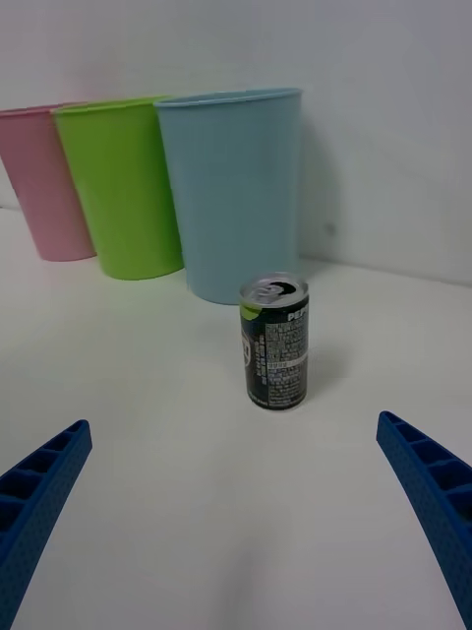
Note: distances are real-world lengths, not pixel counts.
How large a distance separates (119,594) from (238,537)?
73 millimetres

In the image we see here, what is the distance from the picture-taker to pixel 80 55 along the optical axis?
61.2 centimetres

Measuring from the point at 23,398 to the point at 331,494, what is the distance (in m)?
0.28

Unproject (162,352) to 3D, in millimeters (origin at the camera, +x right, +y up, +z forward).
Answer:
(-72, -36, 402)

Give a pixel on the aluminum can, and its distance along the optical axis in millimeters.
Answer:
[273,342], 281 millimeters

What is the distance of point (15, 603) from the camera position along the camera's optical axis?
0.281 ft

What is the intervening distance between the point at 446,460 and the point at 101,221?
503 mm

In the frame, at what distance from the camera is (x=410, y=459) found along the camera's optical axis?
112mm

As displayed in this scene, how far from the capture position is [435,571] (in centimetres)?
21.0

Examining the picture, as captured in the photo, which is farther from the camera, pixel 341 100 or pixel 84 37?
pixel 84 37

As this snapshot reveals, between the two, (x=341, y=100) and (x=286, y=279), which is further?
(x=341, y=100)

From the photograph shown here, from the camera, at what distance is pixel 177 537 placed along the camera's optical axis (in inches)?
9.31

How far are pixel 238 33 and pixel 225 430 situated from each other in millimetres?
471

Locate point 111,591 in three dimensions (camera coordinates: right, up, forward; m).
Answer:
(-0.068, -0.153, 0.214)

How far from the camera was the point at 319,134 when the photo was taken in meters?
0.48

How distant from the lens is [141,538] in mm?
238

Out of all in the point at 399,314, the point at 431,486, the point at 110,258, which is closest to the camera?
the point at 431,486

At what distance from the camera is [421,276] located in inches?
19.58
